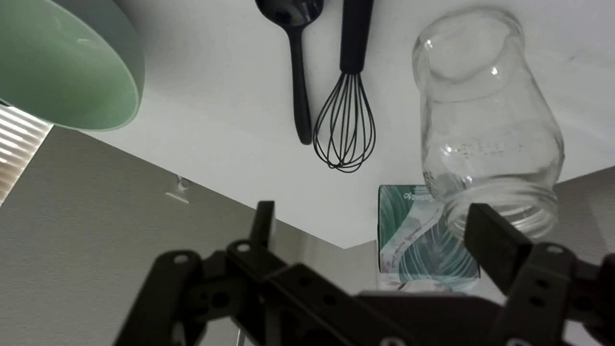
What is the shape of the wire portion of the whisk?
A rounded teardrop or balloon shape.

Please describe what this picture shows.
The picture shows a white surface holding a green bowl, a black spoon-like utensil, a black-handled whisk and a clear glass jar, with a teal patterned box near its edge and dark gripper parts at the bottom of the frame.

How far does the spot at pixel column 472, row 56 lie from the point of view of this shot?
306 mm

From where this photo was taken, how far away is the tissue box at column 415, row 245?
458 mm

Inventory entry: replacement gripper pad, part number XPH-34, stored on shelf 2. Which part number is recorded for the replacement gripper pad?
The recorded part number is XPH-34.

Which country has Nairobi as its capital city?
Nairobi is the capital city of Kenya.

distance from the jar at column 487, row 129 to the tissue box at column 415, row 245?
267 mm

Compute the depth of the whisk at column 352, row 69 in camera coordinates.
316 mm

